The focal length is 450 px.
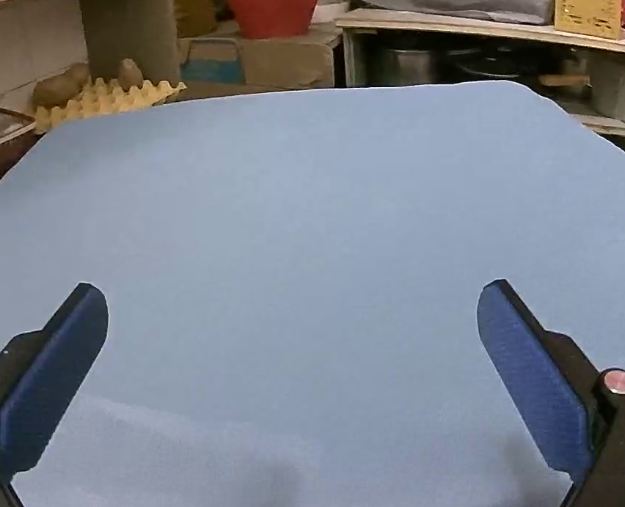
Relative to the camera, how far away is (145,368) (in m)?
0.243

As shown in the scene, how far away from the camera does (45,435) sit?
77 millimetres

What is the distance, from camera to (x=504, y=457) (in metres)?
0.187

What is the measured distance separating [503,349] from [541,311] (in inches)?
7.29

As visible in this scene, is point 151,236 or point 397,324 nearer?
point 397,324

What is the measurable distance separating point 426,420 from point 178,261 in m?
0.205

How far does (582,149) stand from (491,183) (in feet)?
0.504

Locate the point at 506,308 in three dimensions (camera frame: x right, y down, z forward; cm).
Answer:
(4.6, 1.5, 10.1)

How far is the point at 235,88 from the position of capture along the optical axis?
896mm

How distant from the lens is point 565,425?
0.237 feet

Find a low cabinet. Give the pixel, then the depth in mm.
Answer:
(503, 61), 914 mm

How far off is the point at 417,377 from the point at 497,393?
4.5cm

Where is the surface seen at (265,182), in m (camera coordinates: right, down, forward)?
(-0.044, -0.066, 0.413)

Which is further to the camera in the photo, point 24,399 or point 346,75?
point 346,75

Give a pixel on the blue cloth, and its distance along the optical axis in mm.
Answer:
(305, 237), 341 mm

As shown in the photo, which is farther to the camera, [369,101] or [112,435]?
[369,101]

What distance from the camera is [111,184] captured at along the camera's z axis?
42.8 cm

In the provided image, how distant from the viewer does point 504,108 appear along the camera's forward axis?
54.0 cm

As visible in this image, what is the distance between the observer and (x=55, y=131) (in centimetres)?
56.1
